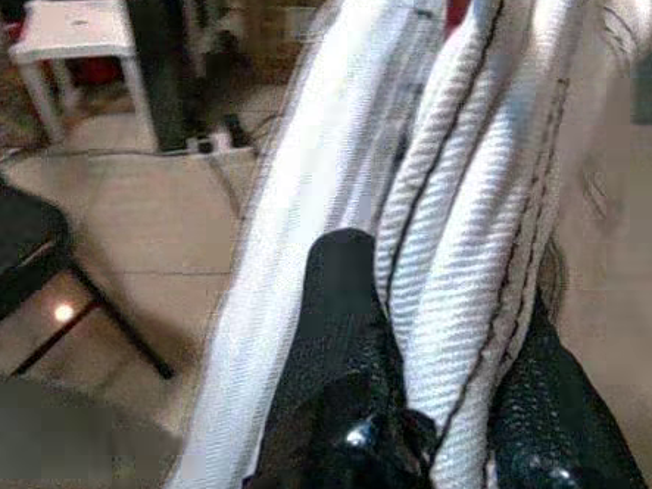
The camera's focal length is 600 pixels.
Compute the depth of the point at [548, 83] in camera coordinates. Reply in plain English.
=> 74 millimetres or so.
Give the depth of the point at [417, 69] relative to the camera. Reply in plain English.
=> That's 106 millimetres.
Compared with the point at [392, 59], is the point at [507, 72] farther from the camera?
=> no
